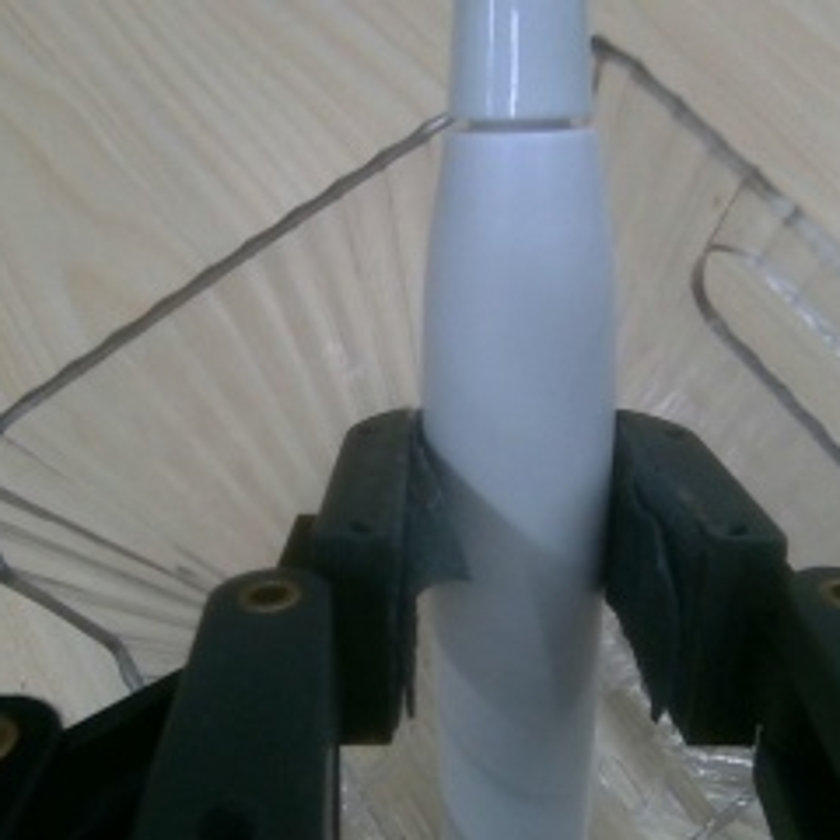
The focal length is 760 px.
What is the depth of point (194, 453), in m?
0.195
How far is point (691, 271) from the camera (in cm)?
21.4
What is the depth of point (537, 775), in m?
0.101
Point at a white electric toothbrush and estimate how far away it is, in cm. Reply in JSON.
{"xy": [519, 299], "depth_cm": 8.2}
